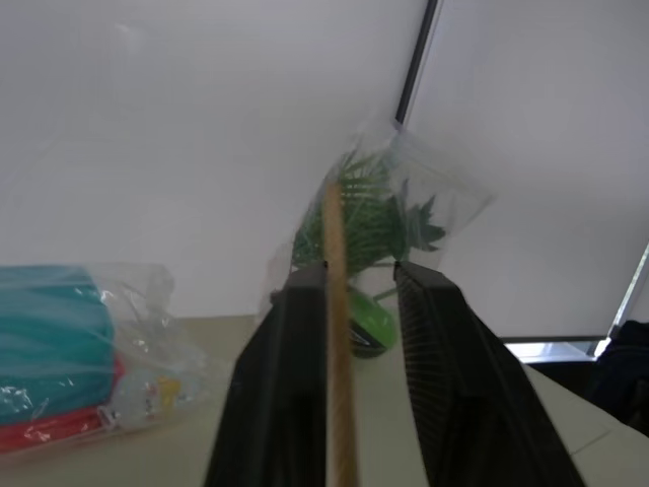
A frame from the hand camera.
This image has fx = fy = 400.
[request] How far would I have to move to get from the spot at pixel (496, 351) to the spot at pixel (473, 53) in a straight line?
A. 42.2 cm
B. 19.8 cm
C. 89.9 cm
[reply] C
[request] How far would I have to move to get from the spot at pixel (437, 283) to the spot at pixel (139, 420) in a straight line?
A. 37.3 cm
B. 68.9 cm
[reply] A
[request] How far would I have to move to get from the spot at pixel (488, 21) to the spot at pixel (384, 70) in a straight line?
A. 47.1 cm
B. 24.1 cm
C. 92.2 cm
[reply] B
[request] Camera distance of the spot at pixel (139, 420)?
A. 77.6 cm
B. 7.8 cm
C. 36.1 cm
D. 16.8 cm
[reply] C
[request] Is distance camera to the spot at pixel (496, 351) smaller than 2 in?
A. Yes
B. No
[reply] B
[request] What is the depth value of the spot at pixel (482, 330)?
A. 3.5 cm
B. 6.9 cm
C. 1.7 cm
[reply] B
